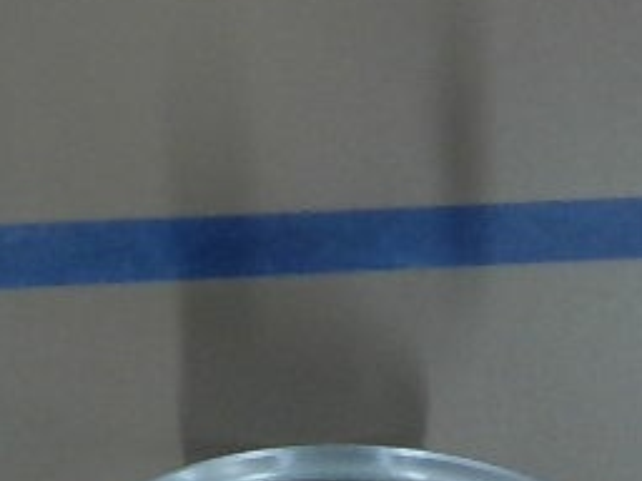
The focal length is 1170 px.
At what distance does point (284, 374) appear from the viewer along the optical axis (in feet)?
0.600

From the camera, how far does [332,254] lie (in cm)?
18.0

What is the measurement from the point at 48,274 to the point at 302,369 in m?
0.042

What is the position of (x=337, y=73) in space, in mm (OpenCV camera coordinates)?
(2, -25, 174)

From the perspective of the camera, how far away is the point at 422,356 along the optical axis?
18.6 centimetres

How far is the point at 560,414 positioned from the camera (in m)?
0.192

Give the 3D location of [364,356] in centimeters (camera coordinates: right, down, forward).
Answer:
(0.7, 1.8, 18.4)

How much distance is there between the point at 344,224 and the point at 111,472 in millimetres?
53

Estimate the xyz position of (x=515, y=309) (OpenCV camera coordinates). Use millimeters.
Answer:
(31, 11, 187)

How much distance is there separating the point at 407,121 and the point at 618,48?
1.36 inches

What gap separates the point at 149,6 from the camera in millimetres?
168

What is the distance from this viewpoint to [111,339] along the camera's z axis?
177mm

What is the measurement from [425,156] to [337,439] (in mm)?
47

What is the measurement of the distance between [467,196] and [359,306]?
0.94 inches

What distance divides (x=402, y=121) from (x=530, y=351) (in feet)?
0.141

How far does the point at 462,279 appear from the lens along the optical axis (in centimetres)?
18.4

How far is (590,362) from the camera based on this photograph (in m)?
0.191

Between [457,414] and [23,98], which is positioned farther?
[457,414]

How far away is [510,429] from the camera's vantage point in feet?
0.626
